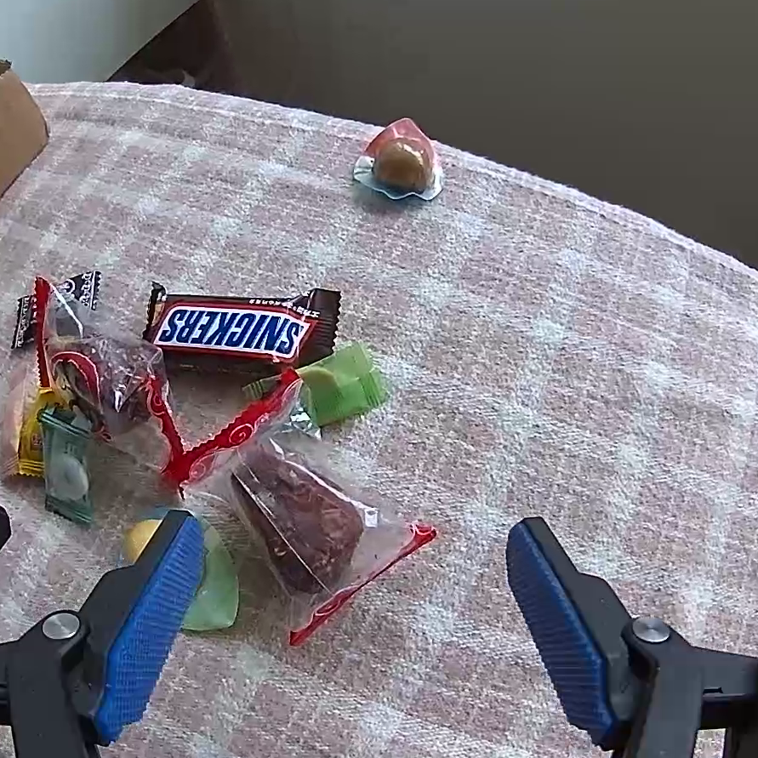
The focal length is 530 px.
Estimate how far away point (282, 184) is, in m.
0.233
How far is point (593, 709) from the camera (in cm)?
6.2
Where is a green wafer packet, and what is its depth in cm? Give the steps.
Position in the image: (344, 384)
Endpoints: (304, 405), (376, 369)
Size in the image = √((376 − 304)² + (405 − 369)²) = 80 px
Physical size ≈ 2.9 cm
Depth = focal length × physical size / size in the image = 530 × 2.9 / 80 = 19.2 cm
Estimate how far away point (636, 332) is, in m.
0.192
